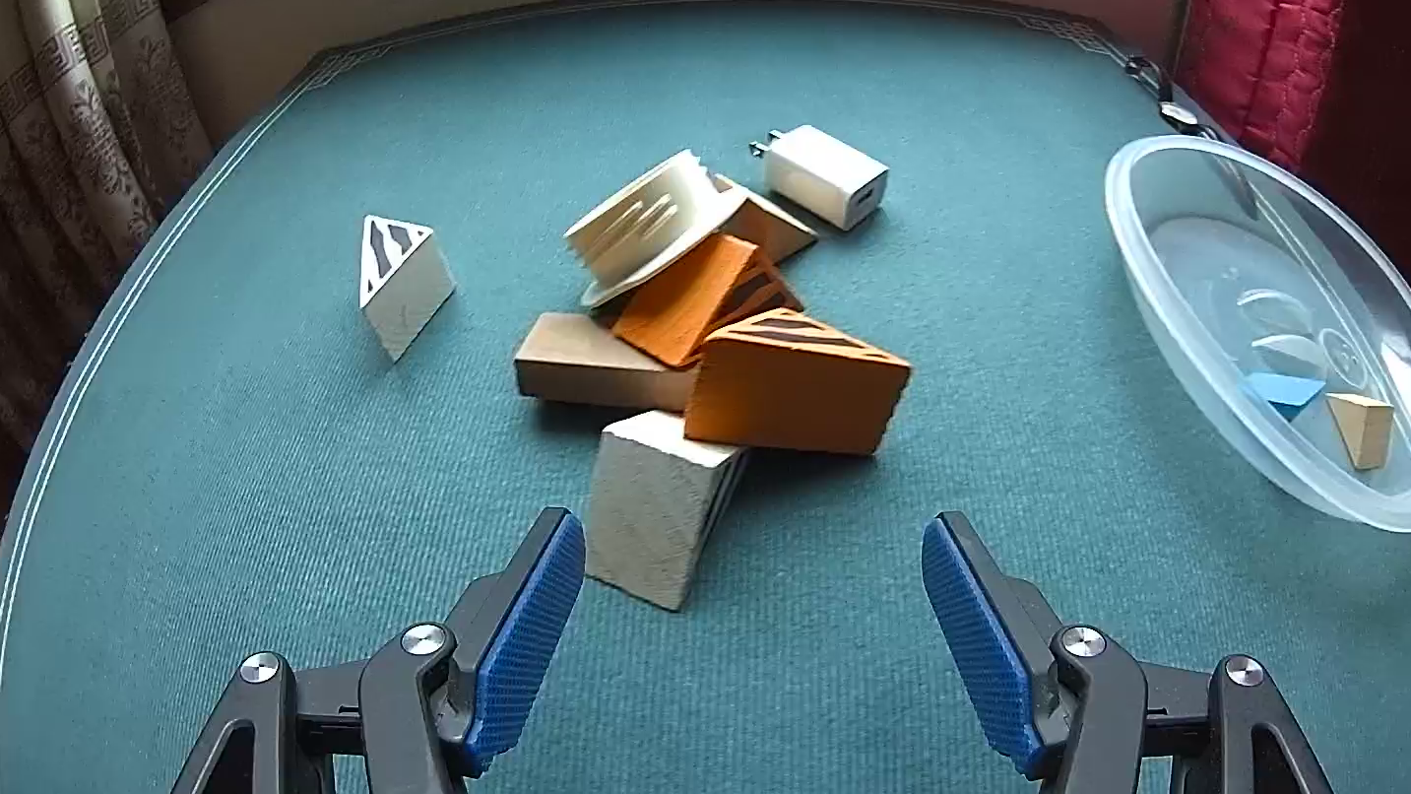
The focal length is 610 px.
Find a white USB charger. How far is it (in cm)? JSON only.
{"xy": [827, 175], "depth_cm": 22.5}
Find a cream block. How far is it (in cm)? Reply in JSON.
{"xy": [650, 508], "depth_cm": 14.2}
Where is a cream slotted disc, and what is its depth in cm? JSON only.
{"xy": [650, 228], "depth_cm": 17.3}
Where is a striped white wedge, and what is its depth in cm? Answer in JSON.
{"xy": [399, 277], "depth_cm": 18.6}
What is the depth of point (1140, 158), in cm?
22.7
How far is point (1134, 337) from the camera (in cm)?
20.1
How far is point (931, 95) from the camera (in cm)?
31.8
